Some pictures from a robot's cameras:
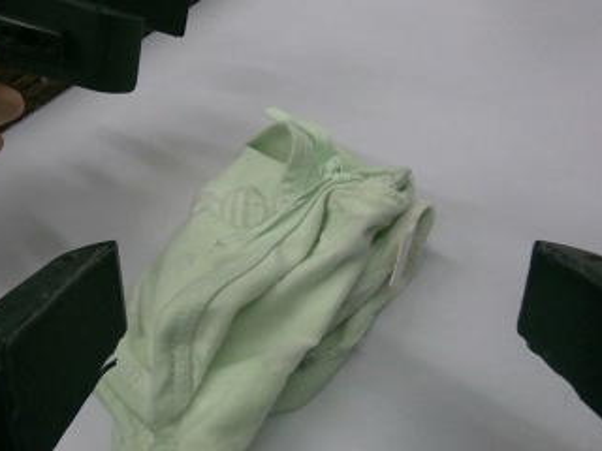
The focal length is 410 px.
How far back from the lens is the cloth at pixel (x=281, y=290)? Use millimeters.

130 millimetres

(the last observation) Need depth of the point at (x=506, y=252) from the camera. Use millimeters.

159 millimetres

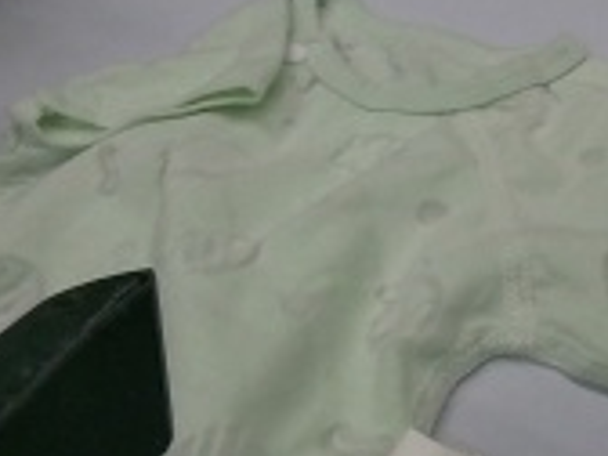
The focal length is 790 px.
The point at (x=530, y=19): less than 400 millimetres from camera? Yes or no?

Yes

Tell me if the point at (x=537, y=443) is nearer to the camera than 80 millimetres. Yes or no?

No

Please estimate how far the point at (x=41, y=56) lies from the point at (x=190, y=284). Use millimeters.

190 millimetres

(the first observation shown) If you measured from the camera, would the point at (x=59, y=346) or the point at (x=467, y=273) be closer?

The point at (x=59, y=346)

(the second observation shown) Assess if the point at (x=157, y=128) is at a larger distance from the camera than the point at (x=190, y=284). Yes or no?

Yes

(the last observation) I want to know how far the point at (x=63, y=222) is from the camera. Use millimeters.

244 millimetres

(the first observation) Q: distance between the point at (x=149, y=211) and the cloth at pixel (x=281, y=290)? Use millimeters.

119 millimetres

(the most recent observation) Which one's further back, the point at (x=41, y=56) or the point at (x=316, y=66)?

The point at (x=41, y=56)

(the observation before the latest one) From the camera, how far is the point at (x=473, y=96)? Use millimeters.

223 millimetres

